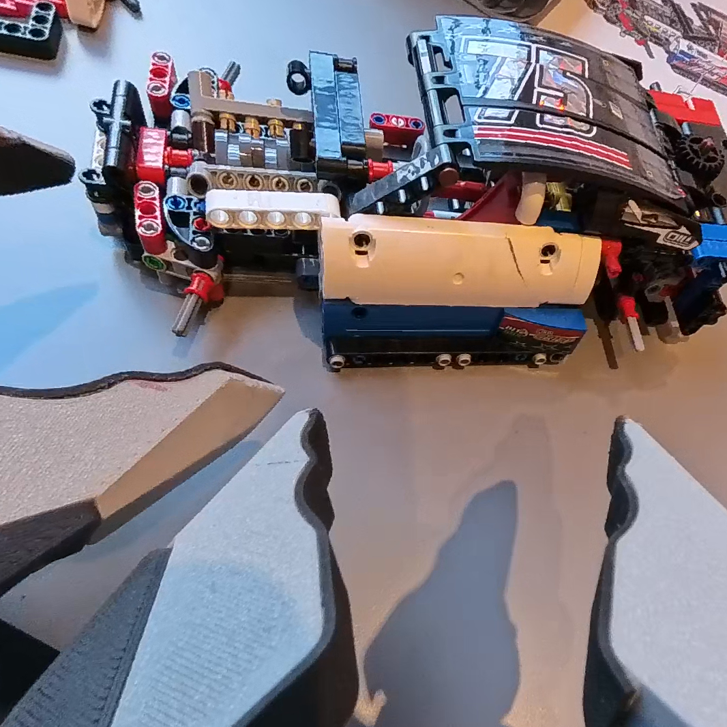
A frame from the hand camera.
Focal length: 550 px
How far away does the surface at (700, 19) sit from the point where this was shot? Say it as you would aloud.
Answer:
three hundred sixty-eight millimetres
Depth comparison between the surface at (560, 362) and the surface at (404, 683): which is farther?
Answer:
the surface at (560, 362)
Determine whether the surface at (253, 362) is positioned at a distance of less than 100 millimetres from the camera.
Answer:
no
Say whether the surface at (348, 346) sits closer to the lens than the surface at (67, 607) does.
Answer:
no
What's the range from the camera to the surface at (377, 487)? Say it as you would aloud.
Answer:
one hundred eighty-nine millimetres
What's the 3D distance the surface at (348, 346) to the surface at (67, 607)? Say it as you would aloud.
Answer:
one hundred sixteen millimetres
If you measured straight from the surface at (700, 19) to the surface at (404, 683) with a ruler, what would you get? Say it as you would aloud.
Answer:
four hundred thirty-three millimetres
